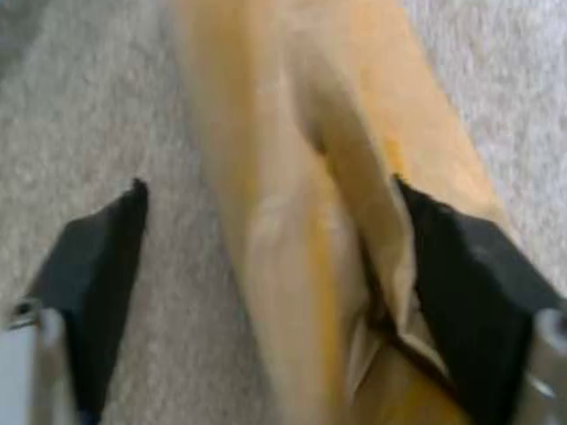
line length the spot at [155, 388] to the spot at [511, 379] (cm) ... 9.0
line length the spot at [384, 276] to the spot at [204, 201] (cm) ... 5.9
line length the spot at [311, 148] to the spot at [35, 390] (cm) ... 9.8
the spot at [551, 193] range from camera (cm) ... 16.9
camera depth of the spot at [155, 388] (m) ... 0.123
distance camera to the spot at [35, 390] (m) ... 0.064
